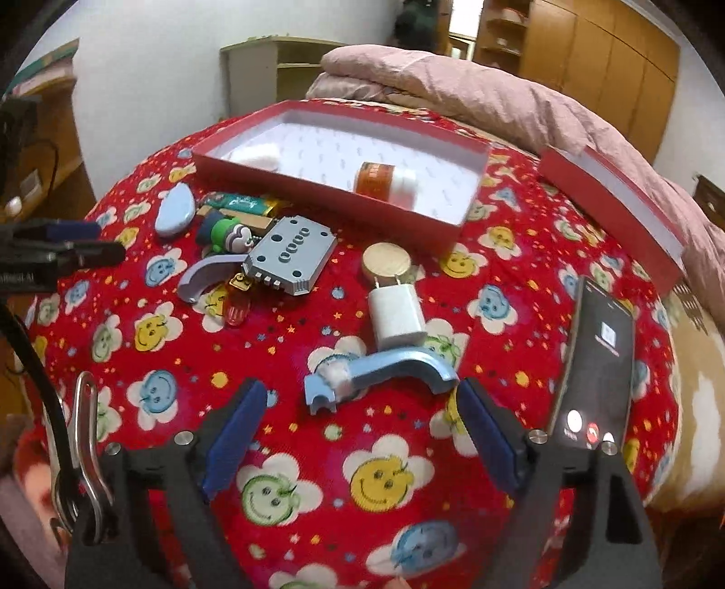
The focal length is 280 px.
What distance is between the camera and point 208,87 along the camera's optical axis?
1.031 meters

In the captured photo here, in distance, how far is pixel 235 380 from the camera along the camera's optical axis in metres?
0.133

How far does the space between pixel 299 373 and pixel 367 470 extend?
0.200 ft

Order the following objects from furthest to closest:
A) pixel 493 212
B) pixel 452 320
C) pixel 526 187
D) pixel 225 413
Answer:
pixel 526 187 → pixel 493 212 → pixel 452 320 → pixel 225 413

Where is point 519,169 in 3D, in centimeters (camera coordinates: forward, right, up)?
(35.2, 24.2, 19.6)

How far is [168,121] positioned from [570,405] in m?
1.681

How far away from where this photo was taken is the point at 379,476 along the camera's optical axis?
4.28 inches

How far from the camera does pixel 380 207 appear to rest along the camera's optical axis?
0.587ft

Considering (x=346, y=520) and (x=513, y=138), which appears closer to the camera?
(x=346, y=520)

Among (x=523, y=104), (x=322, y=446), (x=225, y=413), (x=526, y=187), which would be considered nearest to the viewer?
(x=225, y=413)

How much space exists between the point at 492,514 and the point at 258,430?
12.1cm

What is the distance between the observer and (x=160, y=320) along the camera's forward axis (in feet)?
0.481

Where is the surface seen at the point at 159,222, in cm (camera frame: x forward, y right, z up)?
(19.0, -17.7, 6.4)

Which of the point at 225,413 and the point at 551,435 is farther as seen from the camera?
the point at 551,435

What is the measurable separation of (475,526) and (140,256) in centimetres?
29.6

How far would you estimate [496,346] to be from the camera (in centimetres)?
14.7

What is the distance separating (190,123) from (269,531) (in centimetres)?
168.3

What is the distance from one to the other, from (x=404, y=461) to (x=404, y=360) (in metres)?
0.050

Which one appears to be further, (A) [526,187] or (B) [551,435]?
(A) [526,187]

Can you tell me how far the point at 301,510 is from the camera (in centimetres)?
9.6

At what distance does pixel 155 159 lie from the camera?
0.942 ft

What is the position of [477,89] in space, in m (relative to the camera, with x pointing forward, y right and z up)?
(0.567, 0.313, 0.570)

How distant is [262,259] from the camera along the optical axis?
0.518ft
